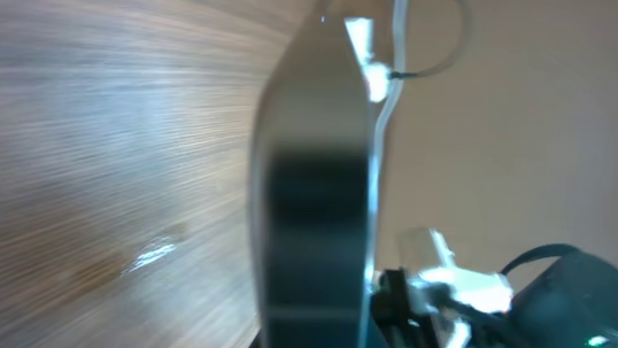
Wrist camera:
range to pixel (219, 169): 0.286 meters
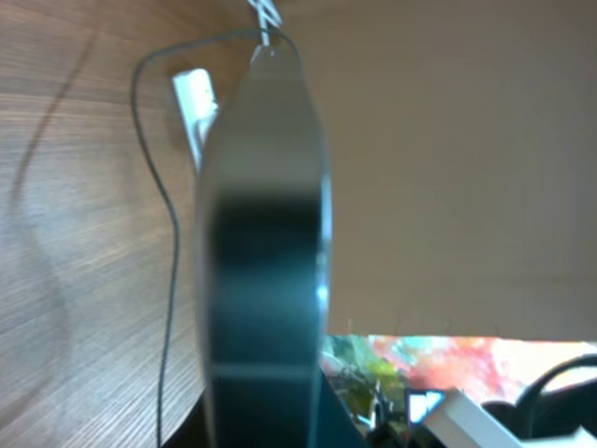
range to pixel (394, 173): 0.865 meters
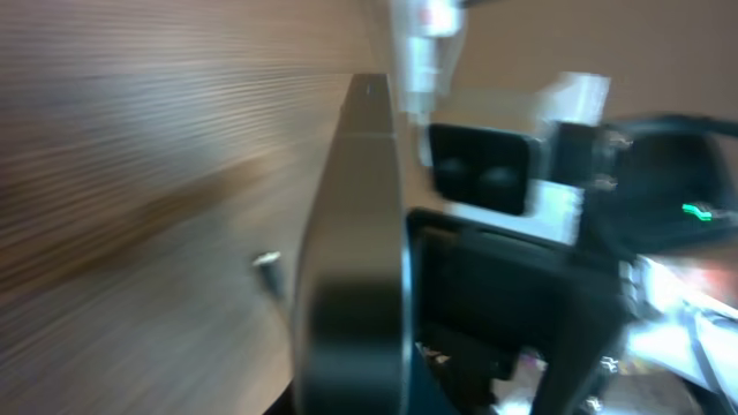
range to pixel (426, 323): 0.184 meters
